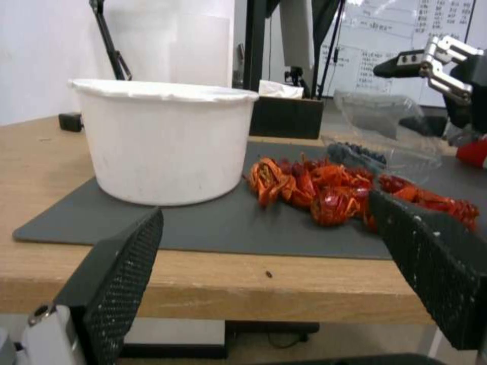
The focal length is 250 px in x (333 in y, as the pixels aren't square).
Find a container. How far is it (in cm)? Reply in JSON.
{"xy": [168, 142], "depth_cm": 24.0}
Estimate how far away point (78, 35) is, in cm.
71.0
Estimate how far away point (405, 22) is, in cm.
235.2
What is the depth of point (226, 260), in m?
0.21
